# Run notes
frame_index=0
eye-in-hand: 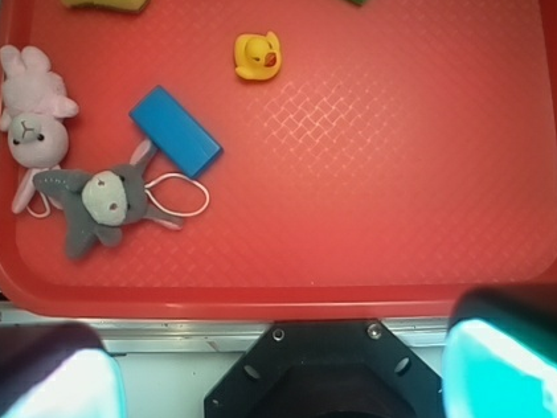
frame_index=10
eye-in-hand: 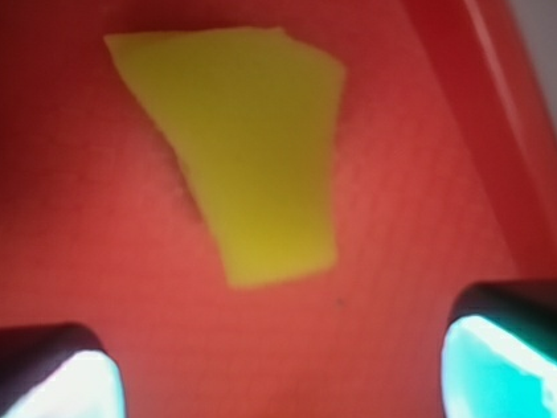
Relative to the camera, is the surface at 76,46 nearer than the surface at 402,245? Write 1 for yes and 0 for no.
1
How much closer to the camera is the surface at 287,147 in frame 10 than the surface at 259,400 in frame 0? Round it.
5 inches
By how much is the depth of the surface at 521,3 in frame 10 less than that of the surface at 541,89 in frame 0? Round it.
6 inches
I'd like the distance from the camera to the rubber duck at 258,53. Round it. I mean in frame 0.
approximately 11 inches
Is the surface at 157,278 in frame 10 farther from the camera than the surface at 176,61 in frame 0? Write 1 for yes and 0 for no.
0
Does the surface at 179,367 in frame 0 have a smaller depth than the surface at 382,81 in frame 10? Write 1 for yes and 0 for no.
0
